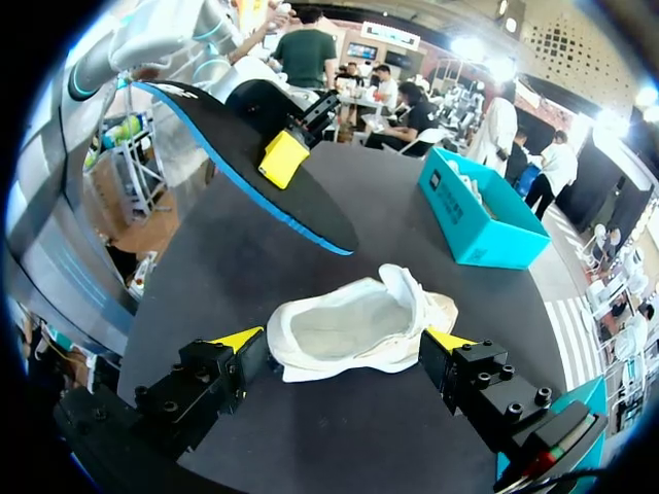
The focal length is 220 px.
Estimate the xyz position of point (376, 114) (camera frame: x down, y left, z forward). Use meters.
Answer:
(-1.582, -0.369, 2.098)

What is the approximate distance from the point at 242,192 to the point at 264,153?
42.0 centimetres

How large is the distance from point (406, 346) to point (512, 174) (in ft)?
8.035

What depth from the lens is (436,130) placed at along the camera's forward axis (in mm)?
1522

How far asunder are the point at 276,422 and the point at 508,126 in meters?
2.233

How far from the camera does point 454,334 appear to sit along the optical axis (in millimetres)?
335

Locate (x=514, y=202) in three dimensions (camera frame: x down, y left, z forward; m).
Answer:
(-0.168, -0.563, 0.540)

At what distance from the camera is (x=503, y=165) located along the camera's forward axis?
1506 mm

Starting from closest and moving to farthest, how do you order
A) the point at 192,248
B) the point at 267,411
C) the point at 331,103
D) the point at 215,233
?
1. the point at 331,103
2. the point at 267,411
3. the point at 192,248
4. the point at 215,233

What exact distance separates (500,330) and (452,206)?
1.044ft

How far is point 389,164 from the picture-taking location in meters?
0.746

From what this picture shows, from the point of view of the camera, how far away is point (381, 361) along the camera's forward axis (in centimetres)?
25.2

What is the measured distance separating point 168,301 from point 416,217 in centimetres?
58.8

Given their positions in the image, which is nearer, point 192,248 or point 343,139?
point 192,248

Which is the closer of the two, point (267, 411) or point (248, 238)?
point (267, 411)

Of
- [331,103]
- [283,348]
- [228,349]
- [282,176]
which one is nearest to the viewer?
[228,349]

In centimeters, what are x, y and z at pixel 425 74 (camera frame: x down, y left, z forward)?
(-453.5, -207.5, 381.0)

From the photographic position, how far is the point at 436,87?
12.725 ft

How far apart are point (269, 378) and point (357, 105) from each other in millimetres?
2911

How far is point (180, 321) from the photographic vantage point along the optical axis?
26.4 centimetres

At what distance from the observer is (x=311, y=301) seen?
24.5 cm

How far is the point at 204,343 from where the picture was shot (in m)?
0.070

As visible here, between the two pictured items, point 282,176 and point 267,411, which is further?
point 267,411
